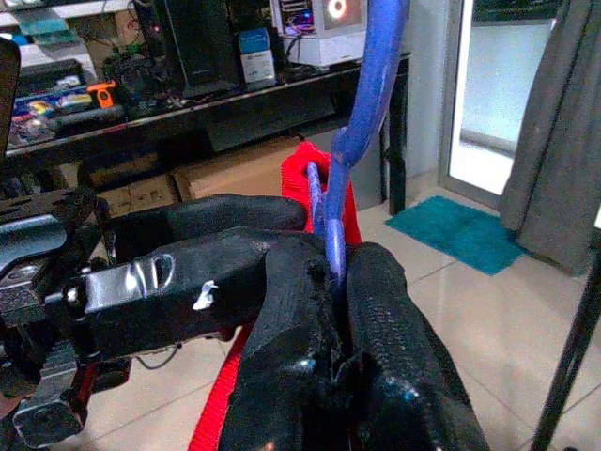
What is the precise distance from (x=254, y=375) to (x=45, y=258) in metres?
0.080

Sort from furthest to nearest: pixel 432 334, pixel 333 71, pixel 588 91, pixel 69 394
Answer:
1. pixel 333 71
2. pixel 588 91
3. pixel 69 394
4. pixel 432 334

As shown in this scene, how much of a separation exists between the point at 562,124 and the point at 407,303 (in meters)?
1.217

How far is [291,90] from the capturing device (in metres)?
1.160

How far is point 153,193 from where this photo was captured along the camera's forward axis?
1339 millimetres

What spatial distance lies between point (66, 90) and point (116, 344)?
1.365 meters

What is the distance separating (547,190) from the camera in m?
1.094

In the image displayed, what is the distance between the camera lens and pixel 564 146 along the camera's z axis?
3.359 feet

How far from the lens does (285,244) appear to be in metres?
0.085

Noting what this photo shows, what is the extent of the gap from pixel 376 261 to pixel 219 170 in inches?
48.50

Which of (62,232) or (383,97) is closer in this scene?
(383,97)

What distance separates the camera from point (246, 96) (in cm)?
111.2

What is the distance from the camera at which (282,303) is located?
67 millimetres

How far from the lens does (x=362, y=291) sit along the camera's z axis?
73 mm

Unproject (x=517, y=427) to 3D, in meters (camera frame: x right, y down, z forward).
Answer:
(0.490, 0.468, 0.834)

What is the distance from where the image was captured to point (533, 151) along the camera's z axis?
1092 mm

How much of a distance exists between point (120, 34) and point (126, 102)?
45.2 centimetres

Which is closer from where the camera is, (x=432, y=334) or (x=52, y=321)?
(x=432, y=334)

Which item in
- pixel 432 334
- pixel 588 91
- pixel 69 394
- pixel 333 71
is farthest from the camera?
pixel 333 71

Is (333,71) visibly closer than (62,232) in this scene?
No

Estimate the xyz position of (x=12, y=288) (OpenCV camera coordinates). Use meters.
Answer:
(-0.073, 0.018, 0.095)

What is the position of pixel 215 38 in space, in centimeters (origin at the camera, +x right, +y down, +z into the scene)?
(-23.3, -49.9, 103.4)

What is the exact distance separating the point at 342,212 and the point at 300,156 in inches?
2.87
